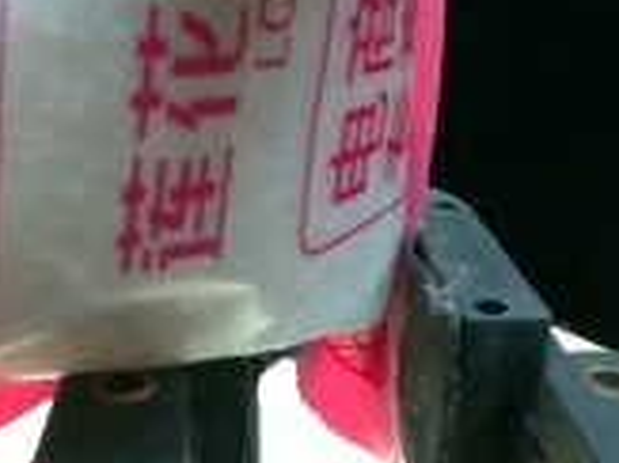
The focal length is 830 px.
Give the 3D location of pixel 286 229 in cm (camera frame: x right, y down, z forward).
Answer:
(-0.2, 0.0, 7.2)

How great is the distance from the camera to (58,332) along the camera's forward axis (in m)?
0.067

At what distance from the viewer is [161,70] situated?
0.194 feet

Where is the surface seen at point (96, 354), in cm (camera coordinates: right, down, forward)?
(-1.9, 1.1, 7.1)

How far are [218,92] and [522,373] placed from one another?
3.8 centimetres

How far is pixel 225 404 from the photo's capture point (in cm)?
7.9

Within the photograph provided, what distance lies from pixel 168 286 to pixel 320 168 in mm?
16

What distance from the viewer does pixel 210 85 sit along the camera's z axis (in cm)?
6.2

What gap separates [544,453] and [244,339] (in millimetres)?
28

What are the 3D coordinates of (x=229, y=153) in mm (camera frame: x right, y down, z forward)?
(-6, -6, 65)

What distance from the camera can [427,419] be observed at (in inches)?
3.28

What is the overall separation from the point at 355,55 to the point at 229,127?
0.040 ft

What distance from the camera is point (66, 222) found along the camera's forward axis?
62mm

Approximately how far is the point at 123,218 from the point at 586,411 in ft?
0.134

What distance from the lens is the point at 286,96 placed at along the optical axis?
65 millimetres

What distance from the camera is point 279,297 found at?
0.249 ft

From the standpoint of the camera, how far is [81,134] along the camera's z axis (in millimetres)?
59
